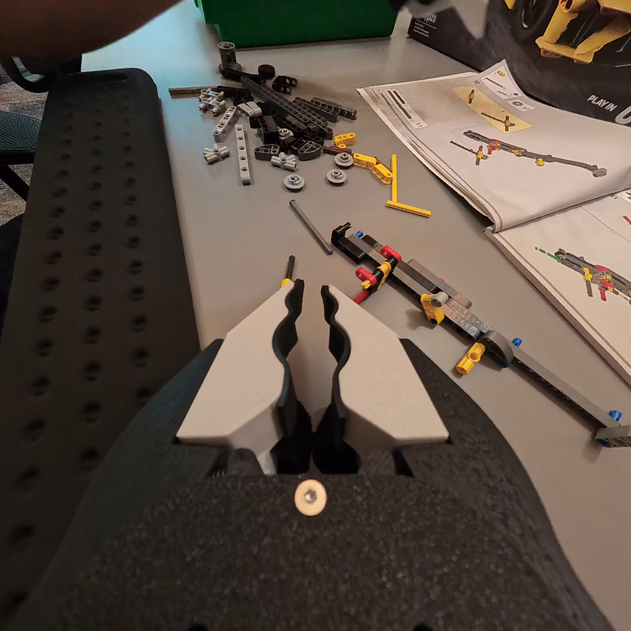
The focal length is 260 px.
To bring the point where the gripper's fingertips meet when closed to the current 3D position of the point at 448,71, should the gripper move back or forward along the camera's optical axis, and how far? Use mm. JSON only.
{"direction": "forward", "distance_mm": 222}

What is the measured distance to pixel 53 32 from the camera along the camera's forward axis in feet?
0.761

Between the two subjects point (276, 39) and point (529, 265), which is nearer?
point (529, 265)

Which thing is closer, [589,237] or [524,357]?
[524,357]

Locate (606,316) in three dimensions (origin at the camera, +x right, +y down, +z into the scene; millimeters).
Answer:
(212, 1, 193)

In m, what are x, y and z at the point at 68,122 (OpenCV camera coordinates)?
(-0.219, -0.171, 0.235)

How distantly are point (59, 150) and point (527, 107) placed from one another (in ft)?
1.637

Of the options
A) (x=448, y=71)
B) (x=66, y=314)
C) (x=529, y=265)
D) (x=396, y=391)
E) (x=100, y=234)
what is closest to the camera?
(x=396, y=391)

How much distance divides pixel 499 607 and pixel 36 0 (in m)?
0.427

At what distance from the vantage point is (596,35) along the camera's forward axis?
0.935 feet

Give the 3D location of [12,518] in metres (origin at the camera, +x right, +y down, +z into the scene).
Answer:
(-0.125, 0.084, 0.109)

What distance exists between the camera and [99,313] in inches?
6.04

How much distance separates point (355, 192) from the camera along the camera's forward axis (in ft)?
0.809

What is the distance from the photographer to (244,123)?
0.288 metres

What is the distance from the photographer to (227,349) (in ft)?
0.296

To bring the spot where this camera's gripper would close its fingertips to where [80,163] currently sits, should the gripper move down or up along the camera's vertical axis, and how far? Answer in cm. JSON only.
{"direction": "up", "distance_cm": 10.6}

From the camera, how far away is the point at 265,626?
1.44 inches

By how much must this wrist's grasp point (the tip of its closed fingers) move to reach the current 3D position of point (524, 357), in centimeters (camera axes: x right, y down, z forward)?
(13.5, 4.2, 1.8)

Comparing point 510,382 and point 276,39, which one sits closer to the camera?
point 510,382

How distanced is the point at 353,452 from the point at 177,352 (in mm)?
113

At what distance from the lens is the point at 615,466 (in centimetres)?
15.0

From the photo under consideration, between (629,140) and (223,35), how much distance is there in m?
0.479

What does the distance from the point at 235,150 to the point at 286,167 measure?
0.196ft

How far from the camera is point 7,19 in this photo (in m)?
0.217

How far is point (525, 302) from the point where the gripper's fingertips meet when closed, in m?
0.166

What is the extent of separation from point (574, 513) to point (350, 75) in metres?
0.483

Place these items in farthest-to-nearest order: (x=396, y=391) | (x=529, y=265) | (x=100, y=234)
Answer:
(x=529, y=265) → (x=100, y=234) → (x=396, y=391)
